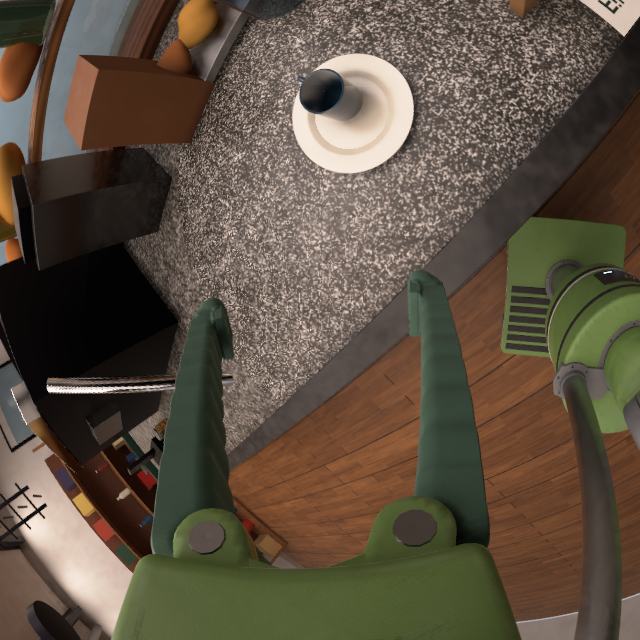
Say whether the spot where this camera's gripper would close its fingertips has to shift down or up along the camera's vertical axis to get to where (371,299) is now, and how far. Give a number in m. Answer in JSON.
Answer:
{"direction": "up", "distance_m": 0.034}

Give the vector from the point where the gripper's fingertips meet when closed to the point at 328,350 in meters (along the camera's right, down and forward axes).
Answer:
(0.023, 0.087, 0.519)

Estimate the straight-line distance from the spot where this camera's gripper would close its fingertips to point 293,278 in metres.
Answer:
0.50

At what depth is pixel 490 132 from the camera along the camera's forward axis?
1.256ft

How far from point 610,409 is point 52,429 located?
1659mm

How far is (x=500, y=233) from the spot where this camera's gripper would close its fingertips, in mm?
375

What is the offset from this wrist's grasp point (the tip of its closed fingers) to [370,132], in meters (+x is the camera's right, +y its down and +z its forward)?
(0.098, -0.346, 0.252)

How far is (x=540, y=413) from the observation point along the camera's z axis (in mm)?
1574

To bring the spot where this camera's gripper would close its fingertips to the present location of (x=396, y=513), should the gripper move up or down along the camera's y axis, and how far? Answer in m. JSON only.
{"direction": "down", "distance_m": 0.052}

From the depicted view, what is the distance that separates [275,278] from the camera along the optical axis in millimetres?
748

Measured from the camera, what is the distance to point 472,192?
44.6cm

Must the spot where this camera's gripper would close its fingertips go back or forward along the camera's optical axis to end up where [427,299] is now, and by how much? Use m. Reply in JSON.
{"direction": "back", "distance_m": 0.056}

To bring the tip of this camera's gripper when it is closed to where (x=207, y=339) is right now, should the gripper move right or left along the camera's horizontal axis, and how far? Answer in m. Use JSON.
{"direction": "left", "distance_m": 0.064}

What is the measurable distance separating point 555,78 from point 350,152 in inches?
16.87

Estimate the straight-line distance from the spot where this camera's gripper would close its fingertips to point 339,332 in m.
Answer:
0.48

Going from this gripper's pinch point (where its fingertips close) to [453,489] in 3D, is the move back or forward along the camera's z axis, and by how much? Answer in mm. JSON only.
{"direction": "back", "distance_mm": 175}

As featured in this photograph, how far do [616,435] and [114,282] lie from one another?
10.186ft

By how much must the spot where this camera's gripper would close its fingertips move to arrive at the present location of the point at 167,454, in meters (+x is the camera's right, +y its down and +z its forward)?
(-0.048, 0.054, -0.152)

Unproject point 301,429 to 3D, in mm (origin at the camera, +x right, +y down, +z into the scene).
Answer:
(-187, 1109, 2884)

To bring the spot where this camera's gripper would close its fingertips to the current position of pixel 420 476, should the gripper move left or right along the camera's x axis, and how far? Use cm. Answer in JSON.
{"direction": "right", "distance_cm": 2.8}
